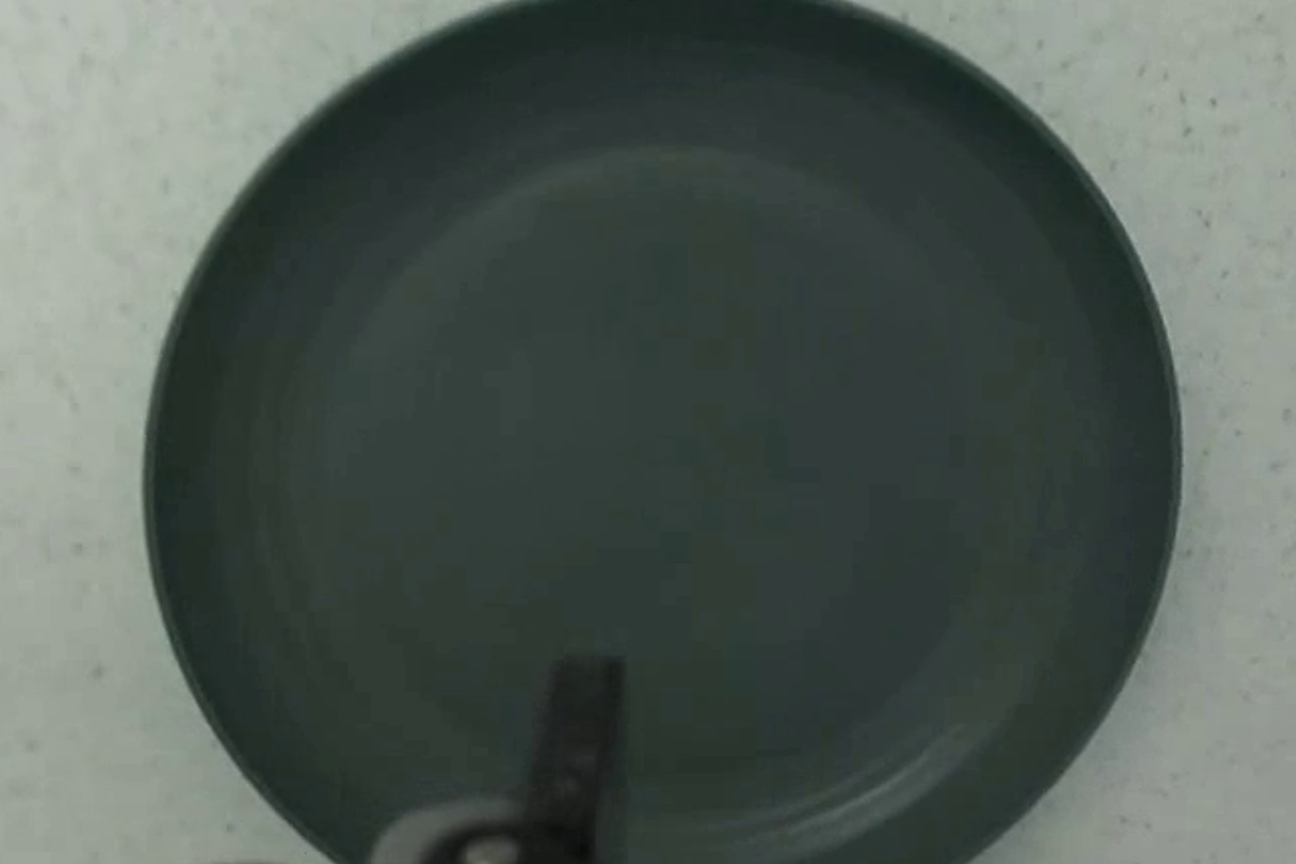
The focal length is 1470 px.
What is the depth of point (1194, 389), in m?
0.409
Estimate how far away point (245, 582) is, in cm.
37.5
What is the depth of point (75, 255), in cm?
36.0
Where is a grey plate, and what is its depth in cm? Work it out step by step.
Pixel: (667, 377)
Edge pixels: (162, 367), (1174, 519)
Span in the image = sqrt((1174 - 162)^2 + (519 - 367)^2) = 1023 px
Actual span ≈ 25.5 cm
Distance = focal length * actual span / span in the image = 1470 * 25.5 / 1023 = 36.6 cm
